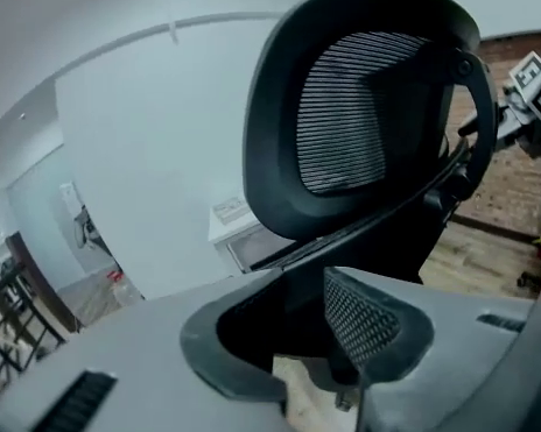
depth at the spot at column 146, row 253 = 1.34 meters
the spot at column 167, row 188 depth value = 1.24 meters
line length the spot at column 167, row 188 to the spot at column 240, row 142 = 0.64 meters
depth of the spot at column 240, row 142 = 1.27 meters
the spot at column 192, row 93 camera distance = 1.05 meters
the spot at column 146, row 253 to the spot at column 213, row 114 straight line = 1.20 meters
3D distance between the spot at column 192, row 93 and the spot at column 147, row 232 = 1.08 meters
